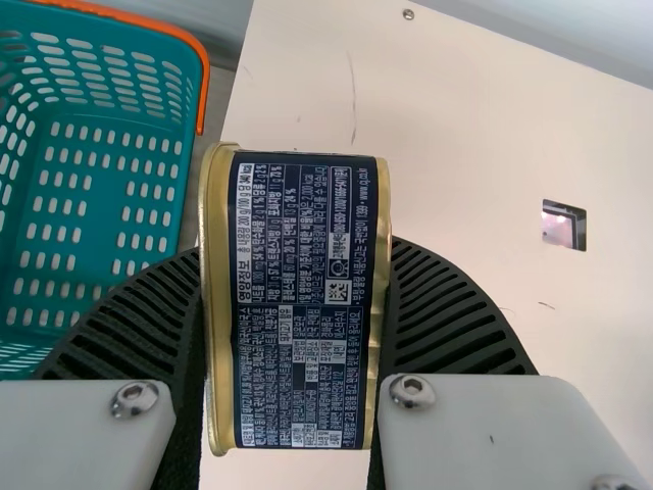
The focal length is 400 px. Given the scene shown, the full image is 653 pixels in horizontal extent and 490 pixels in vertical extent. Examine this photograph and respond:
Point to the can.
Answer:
(307,306)

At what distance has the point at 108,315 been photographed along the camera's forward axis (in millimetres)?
91

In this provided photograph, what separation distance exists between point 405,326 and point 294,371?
0.035 metres

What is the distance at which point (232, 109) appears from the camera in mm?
390

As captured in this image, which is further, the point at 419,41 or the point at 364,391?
the point at 419,41

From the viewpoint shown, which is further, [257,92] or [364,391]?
[257,92]

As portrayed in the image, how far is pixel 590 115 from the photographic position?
50.4 centimetres

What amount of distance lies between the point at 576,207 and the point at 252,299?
0.486 metres

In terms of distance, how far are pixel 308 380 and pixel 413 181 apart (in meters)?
0.342

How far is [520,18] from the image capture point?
512 mm

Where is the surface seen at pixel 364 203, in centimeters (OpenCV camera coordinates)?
(1.0, -0.9, 10.1)

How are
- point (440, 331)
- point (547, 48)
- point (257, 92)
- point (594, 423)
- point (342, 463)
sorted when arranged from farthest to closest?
point (547, 48), point (257, 92), point (342, 463), point (440, 331), point (594, 423)

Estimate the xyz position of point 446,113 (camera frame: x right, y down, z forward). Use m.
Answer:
(0.136, -0.142, 0.451)

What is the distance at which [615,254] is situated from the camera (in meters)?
0.468

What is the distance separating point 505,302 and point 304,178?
1.256ft

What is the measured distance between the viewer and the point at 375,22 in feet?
1.492

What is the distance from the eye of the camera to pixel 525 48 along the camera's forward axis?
1.656ft

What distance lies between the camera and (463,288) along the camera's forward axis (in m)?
0.102
